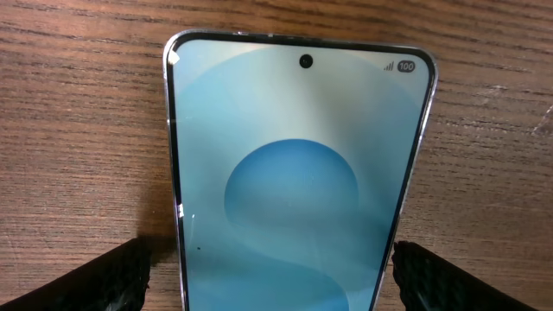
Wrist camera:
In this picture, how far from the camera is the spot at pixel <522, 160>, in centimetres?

9.6 centimetres

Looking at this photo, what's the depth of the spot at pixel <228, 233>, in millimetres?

93 millimetres

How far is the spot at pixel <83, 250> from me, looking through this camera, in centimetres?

9.6 centimetres

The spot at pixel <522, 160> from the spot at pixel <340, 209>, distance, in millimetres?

66 millimetres

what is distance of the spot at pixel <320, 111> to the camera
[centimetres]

8.0 centimetres

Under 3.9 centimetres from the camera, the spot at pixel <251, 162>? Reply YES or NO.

NO

